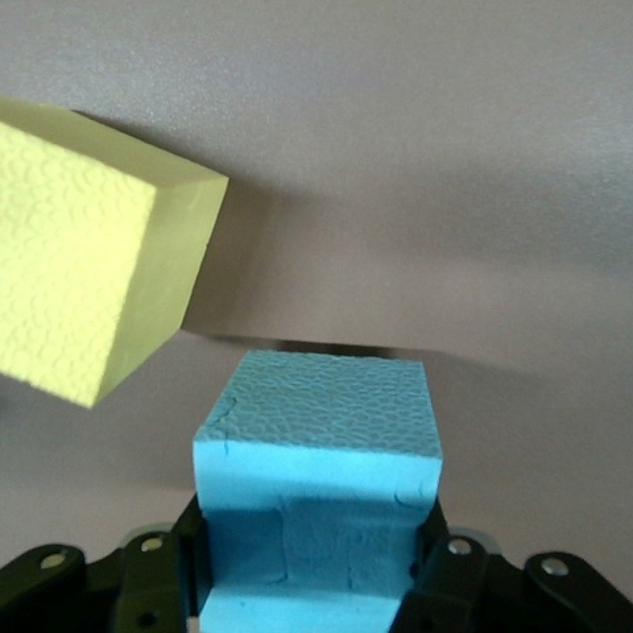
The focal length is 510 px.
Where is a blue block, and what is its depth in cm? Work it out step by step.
Position in the image: (318, 445)
Opposite edges: (197, 491), (437, 491)
Size in the image = 437 - 197 = 240 px
Real size ≈ 5.9 cm
Distance = focal length · real size / size in the image = 510 · 5.9 / 240 = 12.5 cm
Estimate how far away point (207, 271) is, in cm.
18.5
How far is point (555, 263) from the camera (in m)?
0.18
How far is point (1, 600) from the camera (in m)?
0.09
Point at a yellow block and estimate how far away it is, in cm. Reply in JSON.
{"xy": [70, 230], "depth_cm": 11.7}
